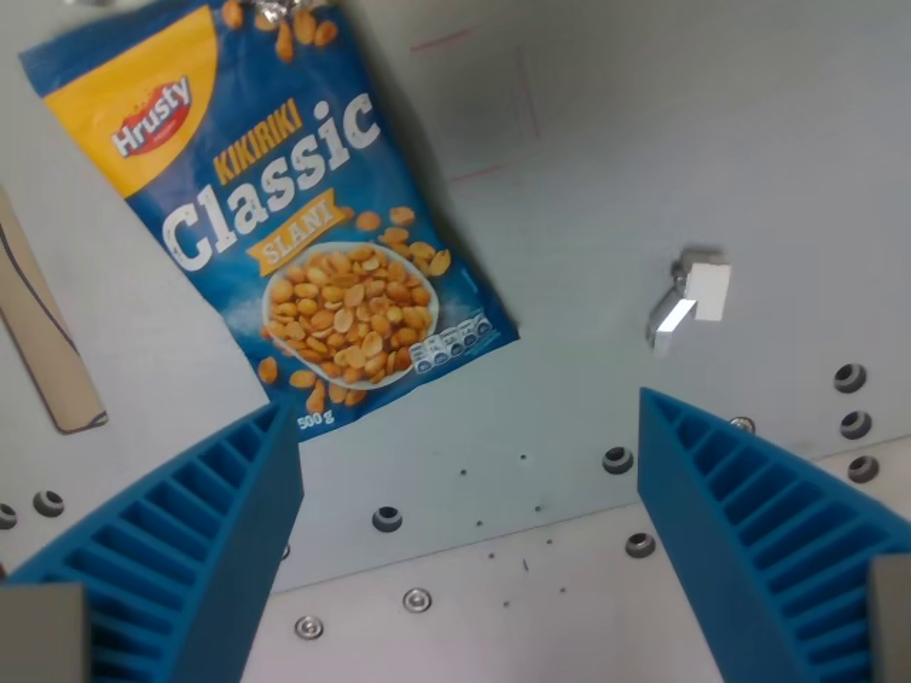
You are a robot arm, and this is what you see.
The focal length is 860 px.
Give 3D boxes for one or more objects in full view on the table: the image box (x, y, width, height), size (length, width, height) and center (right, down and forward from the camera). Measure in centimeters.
white metal latch: [646, 249, 86, 108]; [5.7, 3.0, 2.1]; [12.3, -2.1, 45.7] cm

